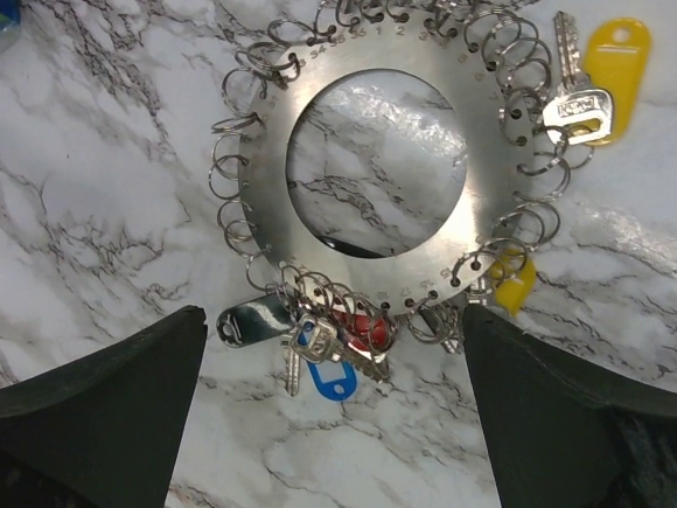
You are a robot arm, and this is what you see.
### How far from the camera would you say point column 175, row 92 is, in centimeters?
24.6 centimeters

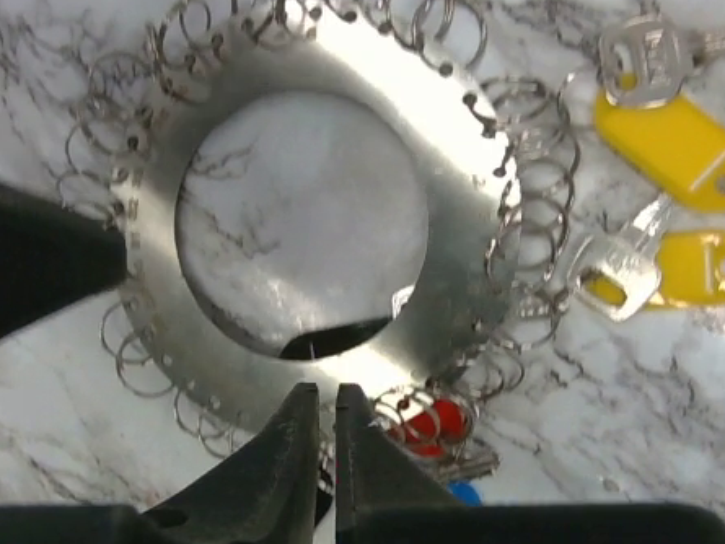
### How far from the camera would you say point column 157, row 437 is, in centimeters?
23.0 centimeters

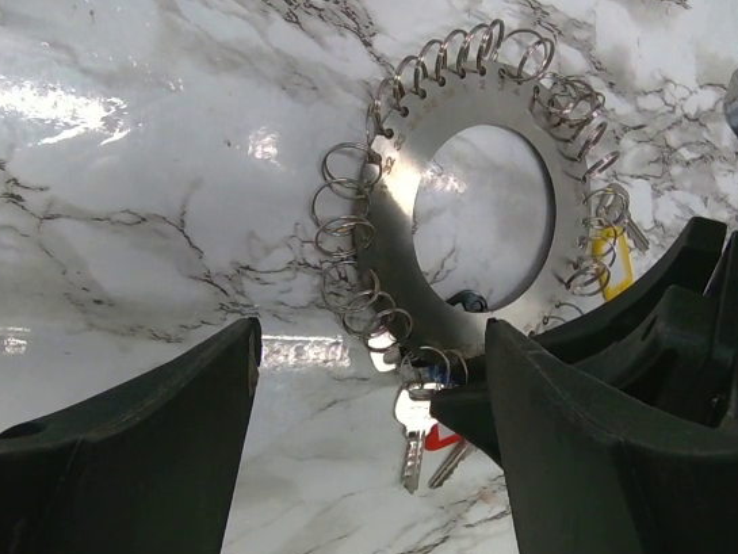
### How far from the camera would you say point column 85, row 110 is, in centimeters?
16.6 centimeters

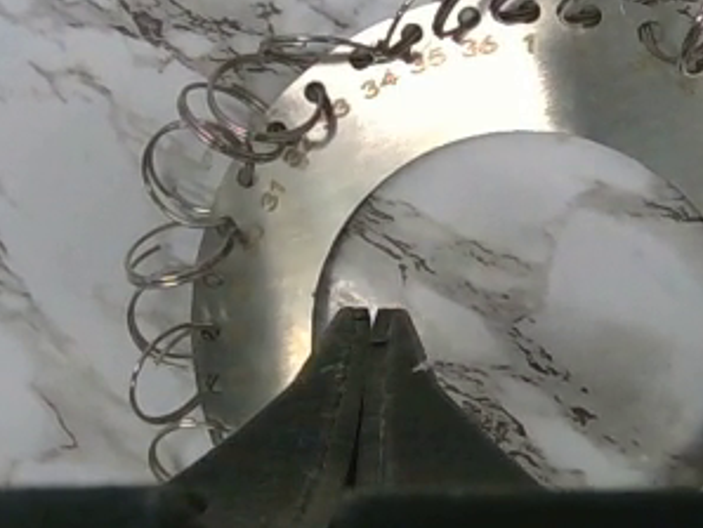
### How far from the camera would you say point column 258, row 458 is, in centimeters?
8.8 centimeters

